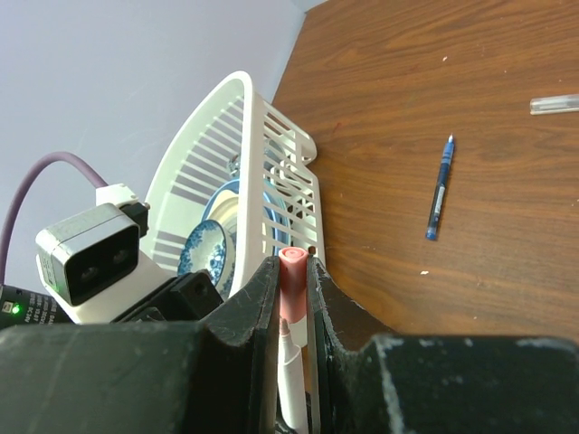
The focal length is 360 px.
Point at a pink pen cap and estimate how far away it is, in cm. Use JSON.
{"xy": [292, 257], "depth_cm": 14.0}
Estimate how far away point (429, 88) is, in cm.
44.6
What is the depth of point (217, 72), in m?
0.702
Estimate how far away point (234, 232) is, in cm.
51.8
